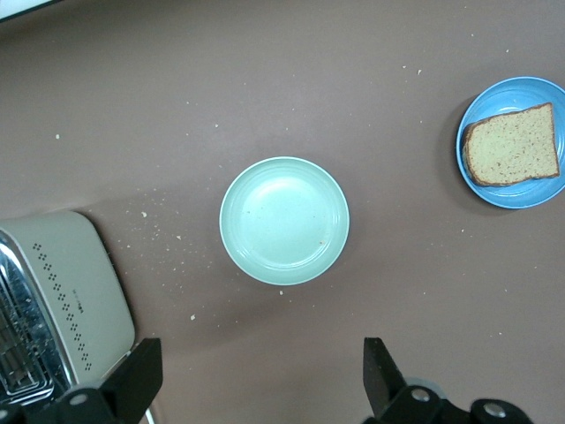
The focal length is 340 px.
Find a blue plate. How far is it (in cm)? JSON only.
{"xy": [518, 93], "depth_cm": 52.5}
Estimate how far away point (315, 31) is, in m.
0.519
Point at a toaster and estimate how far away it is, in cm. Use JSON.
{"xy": [65, 318], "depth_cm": 40.2}
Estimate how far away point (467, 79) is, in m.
0.530
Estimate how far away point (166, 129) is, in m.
0.530
